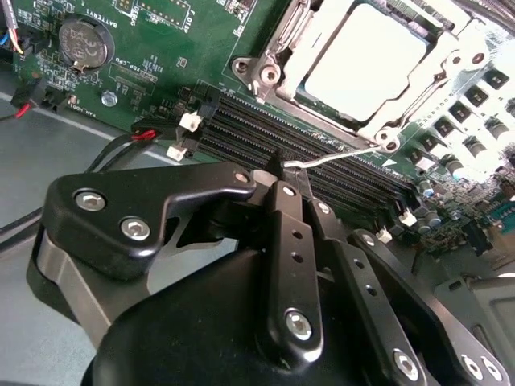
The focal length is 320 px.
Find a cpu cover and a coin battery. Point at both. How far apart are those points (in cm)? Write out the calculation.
Cpu cover: pixel (294, 48), depth: about 13.6 cm
Coin battery: pixel (84, 41), depth: about 13.6 cm
Difference in the image plane: about 9.0 cm
Depth difference = 13.6 - 13.6 = 0.0 cm
Straight-line distance = sqrt(difference in the image plane^2 + depth difference^2) = sqrt(9.0^2 + 0.0^2) = 9.0 cm
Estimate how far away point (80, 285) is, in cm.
6.6
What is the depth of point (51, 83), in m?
0.16
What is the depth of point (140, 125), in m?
0.15
